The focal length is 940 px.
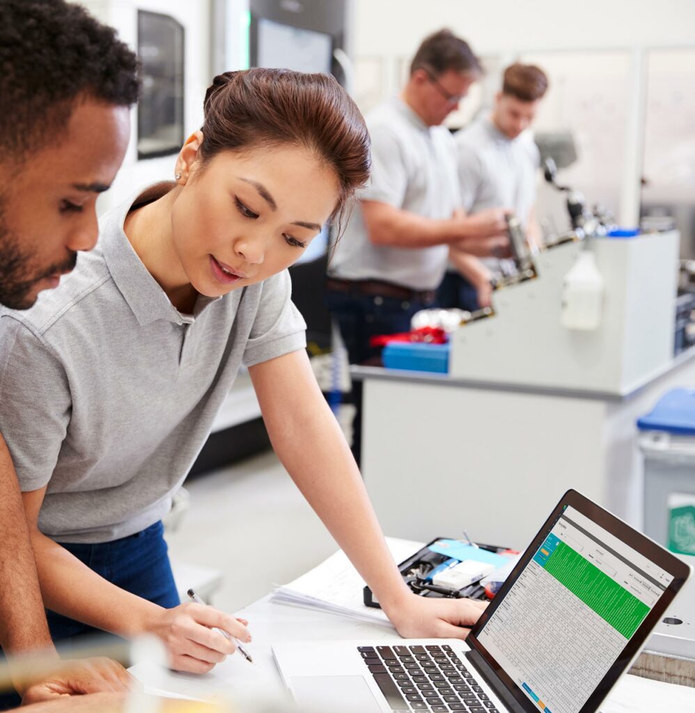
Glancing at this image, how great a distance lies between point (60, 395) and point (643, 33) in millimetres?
5067

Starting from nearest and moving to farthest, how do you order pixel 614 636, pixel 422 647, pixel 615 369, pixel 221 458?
pixel 614 636 → pixel 422 647 → pixel 615 369 → pixel 221 458

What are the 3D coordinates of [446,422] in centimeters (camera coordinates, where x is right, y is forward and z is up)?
(27, 261, -19)

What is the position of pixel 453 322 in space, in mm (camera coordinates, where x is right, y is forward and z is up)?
(324, 2857, 105)

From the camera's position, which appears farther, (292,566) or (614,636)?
(292,566)

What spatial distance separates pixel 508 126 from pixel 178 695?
3123 millimetres

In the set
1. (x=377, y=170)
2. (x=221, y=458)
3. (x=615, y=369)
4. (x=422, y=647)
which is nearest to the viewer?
(x=422, y=647)

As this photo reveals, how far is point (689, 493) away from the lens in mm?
2342

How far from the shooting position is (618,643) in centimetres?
90

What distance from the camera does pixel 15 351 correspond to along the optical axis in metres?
1.09

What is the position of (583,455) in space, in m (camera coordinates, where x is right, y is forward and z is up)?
(0.62, 2.47, -0.26)

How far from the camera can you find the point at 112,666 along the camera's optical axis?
100 centimetres

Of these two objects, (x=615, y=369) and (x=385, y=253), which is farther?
(x=385, y=253)

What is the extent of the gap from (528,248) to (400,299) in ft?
2.57

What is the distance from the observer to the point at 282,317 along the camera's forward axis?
4.43 ft

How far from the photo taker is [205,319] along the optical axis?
1.28 metres

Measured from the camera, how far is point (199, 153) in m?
1.16

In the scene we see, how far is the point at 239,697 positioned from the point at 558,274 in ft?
5.93

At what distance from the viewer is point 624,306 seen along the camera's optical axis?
2.43m

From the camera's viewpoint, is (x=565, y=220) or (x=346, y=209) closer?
(x=346, y=209)

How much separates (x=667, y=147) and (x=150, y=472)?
4782 millimetres

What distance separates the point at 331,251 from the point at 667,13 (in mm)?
4759

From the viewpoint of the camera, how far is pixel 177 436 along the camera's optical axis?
136 centimetres
